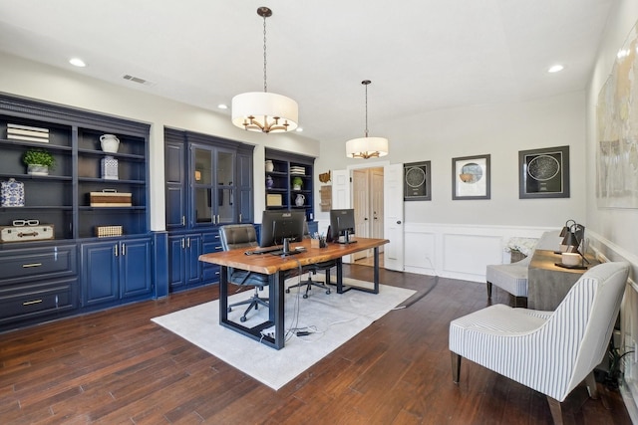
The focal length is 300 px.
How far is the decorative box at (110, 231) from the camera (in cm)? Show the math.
Endpoints: (95, 232), (123, 230)
Real size: about 35.3 cm
Size in the image = sqrt((123 - 95)^2 + (232 - 230)^2) = 28 px
Distance from the camera = focal length * real size / size in the image = 300 * 35.3 / 28 = 378.2 cm
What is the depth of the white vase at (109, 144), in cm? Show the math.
Endpoints: (100, 143), (119, 143)
Real size: about 25.4 cm
Size in the image = 119 - 100 = 19 px
Distance from the camera = focal length * real size / size in the image = 300 * 25.4 / 19 = 401.1 cm
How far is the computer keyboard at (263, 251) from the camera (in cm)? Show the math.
Endpoints: (245, 254), (281, 247)
Real size: about 39.0 cm
Size in the image = sqrt((281 - 245)^2 + (254 - 247)^2) = 37 px
Distance from the camera = focal length * real size / size in the image = 300 * 39.0 / 37 = 316.2 cm
